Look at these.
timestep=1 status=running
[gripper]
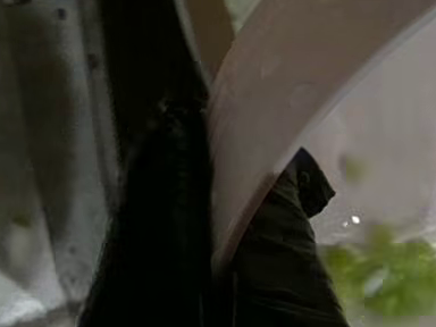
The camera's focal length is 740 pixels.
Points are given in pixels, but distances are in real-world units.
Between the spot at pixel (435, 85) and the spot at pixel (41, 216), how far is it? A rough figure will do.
Around 8 inches
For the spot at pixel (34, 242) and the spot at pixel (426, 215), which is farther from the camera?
The spot at pixel (34, 242)
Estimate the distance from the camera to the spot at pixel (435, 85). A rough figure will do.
Around 6 inches
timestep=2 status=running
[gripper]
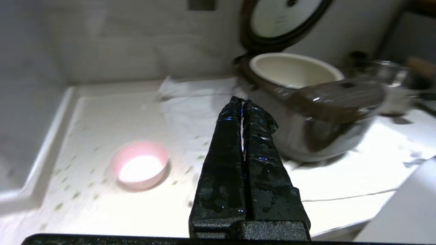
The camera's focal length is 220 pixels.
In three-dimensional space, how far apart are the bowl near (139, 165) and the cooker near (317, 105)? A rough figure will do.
Around 15 inches
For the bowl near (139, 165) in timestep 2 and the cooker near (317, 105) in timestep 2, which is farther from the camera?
The bowl
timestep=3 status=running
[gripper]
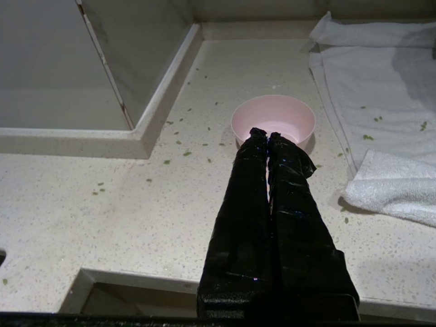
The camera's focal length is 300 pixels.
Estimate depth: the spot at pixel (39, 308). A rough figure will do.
Around 12 inches
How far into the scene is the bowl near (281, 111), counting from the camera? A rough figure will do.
Around 18 inches
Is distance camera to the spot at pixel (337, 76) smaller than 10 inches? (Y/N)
N
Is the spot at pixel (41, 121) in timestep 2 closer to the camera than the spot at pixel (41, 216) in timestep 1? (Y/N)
N
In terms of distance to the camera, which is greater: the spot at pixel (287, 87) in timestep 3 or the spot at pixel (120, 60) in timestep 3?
The spot at pixel (287, 87) in timestep 3
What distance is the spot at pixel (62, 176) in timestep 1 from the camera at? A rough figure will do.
Around 13 inches
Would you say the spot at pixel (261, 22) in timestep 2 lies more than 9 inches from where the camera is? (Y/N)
Y
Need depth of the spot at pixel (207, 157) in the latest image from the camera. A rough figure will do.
Around 17 inches
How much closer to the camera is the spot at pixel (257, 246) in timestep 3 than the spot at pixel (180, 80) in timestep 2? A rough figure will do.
27 inches
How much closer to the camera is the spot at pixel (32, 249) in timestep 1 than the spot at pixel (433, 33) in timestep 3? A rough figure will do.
10 inches
